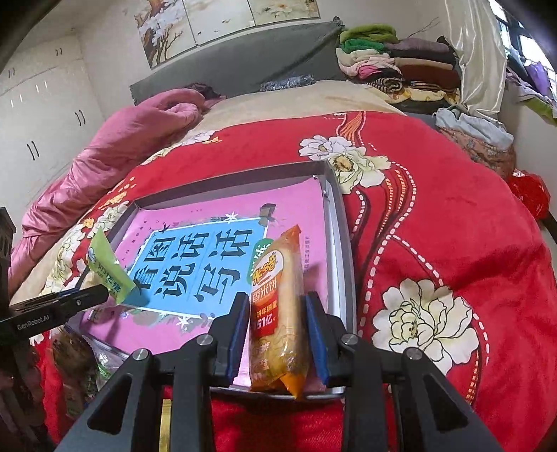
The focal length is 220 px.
Q1. Distance of the spot at column 161, row 244 from the lens?
A. 24cm
B. 7cm
C. 10cm
D. 16cm
A1. A

Q2. Quick one: depth of the spot at column 261, row 427?
A. 2cm
B. 4cm
C. 1cm
D. 8cm
A2. D

Q3. Which object, the spot at column 187, row 277 or the spot at column 346, row 162, has more distance to the camera?
A. the spot at column 187, row 277
B. the spot at column 346, row 162
A3. B

Q4. Say the depth of the spot at column 312, row 268.
A. 8cm
B. 16cm
A4. B

Q5. Is the spot at column 373, row 276 at less than 40cm from the camera?
A. Yes
B. No
A5. A

Q6. Estimate the camera's range to the spot at column 319, row 264.
A. 34cm
B. 17cm
A6. B

Q7. Report the point-to-point distance between the spot at column 312, row 268 and the spot at column 187, row 277.
A. 12cm
B. 5cm
A7. A

